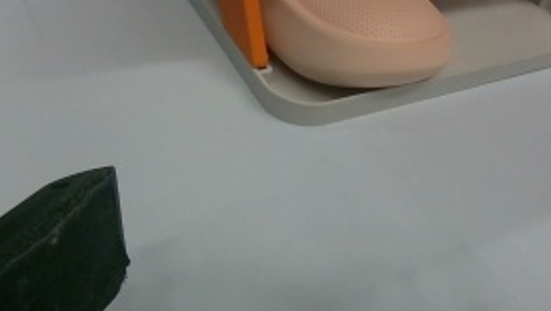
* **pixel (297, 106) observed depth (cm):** 19
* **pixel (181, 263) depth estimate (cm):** 14
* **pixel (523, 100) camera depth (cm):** 23
